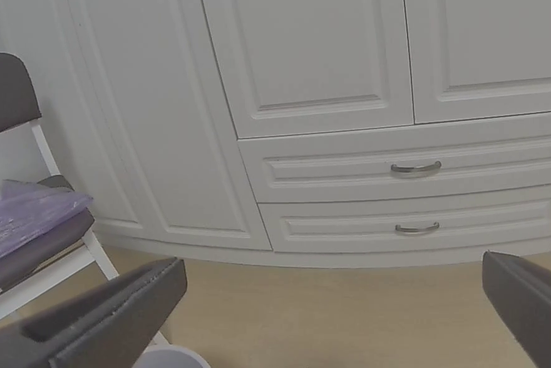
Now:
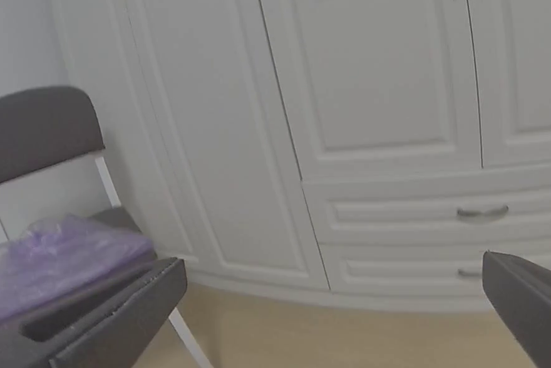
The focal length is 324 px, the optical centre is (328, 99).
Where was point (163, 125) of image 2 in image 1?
[99, 89]
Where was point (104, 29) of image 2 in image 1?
out of view
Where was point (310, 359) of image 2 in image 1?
[256, 319]
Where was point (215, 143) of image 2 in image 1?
[152, 105]
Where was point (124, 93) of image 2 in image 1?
[60, 57]
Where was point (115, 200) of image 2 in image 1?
[54, 169]
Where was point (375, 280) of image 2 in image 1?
[315, 238]
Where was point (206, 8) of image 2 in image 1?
out of view
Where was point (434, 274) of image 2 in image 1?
[371, 231]
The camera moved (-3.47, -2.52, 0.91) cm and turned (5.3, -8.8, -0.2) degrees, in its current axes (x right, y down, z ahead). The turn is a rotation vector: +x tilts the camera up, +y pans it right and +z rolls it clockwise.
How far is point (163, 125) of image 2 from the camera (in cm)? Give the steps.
Same point in image 1: (99, 89)
Lens distortion: too large to triangulate
Depth ≈ 82.6 cm
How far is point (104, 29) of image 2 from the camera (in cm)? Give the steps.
Same point in image 1: out of view, so can't triangulate
Depth ≈ 80.0 cm
